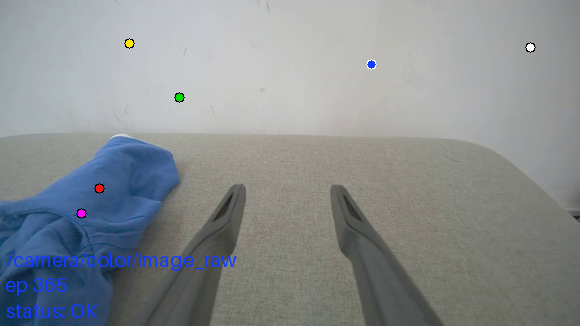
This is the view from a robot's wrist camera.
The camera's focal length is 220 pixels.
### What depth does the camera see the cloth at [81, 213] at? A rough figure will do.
0.15 m.

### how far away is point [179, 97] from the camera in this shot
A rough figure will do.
0.51 m.

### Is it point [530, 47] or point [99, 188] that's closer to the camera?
Point [99, 188].

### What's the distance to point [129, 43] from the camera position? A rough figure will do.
0.45 m.

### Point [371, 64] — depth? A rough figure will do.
0.43 m.

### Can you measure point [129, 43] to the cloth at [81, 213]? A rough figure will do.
0.44 m.

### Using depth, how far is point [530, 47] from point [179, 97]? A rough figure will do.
0.71 m.

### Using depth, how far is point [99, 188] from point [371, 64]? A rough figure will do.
0.45 m.

